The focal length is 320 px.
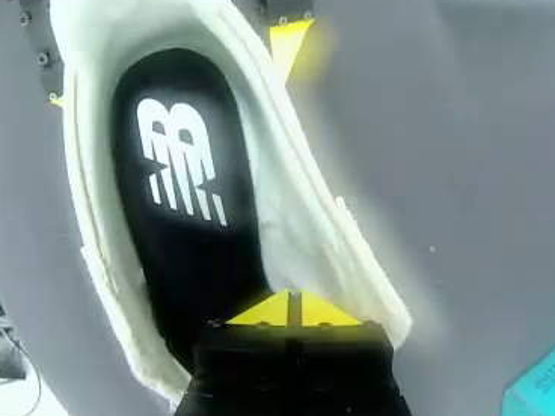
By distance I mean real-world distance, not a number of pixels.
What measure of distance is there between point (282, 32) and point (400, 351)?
21.3cm

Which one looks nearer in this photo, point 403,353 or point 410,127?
point 410,127

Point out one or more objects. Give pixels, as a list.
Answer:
- black insole [190,202]

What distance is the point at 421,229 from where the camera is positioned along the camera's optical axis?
186 mm

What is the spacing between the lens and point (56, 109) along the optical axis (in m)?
0.16

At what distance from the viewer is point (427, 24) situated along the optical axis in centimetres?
16.6

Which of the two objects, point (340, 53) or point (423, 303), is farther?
point (423, 303)

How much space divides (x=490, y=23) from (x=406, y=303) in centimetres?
21.5

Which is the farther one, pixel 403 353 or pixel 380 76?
pixel 403 353

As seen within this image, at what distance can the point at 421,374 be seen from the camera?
20.5cm

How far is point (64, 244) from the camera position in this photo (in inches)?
6.91

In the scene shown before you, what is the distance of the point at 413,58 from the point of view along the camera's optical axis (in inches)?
6.66

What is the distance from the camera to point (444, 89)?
0.569 ft

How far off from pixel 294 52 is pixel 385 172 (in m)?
0.09

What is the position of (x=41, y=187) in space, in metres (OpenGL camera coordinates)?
(-0.157, 0.008, -0.169)

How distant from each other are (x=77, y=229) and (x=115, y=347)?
3.34 inches

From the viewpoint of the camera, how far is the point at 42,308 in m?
0.18

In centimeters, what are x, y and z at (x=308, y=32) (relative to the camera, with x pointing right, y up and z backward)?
(1.7, 10.1, -16.4)
